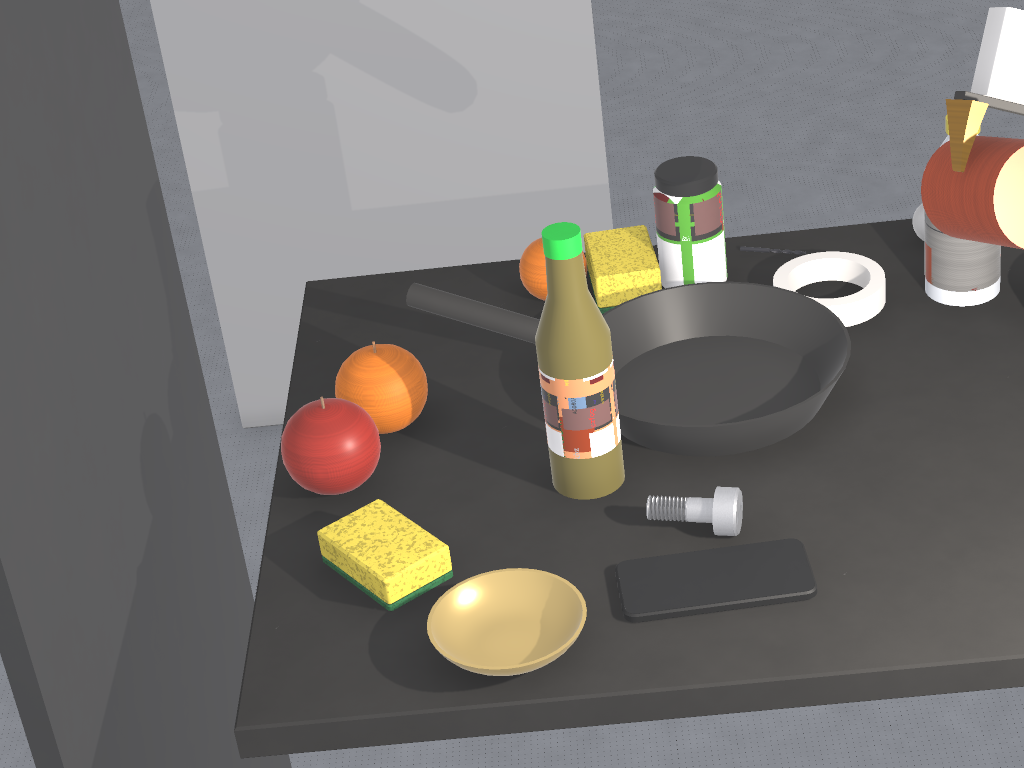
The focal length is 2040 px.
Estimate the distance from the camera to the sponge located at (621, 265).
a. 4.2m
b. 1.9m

b

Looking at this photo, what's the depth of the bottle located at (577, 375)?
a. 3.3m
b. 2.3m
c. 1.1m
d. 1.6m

d

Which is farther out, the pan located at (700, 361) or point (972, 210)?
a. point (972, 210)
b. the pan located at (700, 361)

b

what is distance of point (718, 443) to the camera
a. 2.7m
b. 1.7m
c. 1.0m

b

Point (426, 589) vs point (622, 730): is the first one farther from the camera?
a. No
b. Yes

a

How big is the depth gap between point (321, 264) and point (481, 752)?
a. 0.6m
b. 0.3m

a

